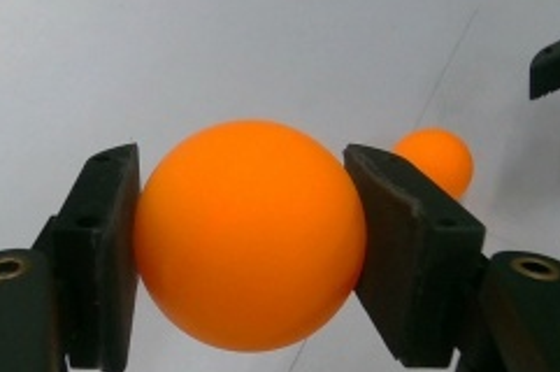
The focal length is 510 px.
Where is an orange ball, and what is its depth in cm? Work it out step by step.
Position in the image: (433, 147)
Endpoints: (411, 132), (470, 178)
Size in pixels = √((470 − 411)² + (178 − 132)²) = 75 px
Real size ≈ 3.5 cm
Depth = focal length × real size / size in pixels = 510 × 3.5 / 75 = 23.8 cm
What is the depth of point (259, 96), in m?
0.305
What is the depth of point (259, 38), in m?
0.337
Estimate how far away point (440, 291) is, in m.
0.078
